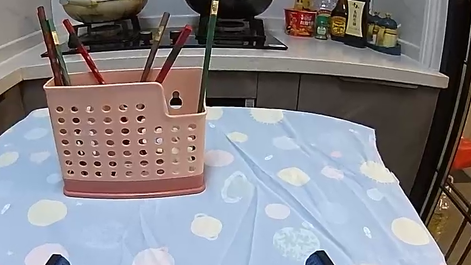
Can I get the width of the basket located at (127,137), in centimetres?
It measures about 17.8 centimetres.
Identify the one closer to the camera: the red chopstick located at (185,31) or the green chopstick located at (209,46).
The red chopstick is in front.
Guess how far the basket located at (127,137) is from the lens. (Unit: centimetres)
About 37.6 centimetres.
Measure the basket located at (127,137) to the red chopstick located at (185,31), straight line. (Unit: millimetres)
Straight line: 136 millimetres.
